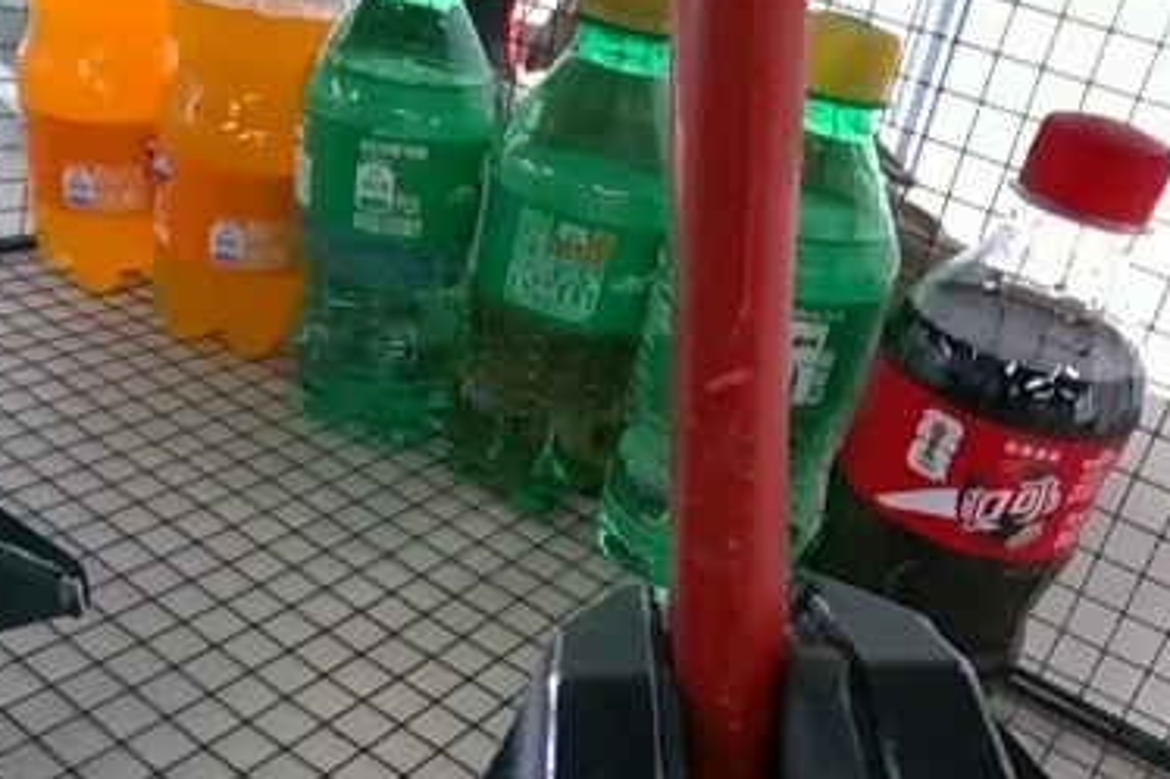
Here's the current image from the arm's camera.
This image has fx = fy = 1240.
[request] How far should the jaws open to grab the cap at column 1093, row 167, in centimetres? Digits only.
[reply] 2.9
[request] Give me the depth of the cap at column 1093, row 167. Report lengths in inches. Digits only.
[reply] 10.3
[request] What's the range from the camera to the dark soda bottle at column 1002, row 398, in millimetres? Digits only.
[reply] 273
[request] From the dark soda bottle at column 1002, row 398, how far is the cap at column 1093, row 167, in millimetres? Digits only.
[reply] 52
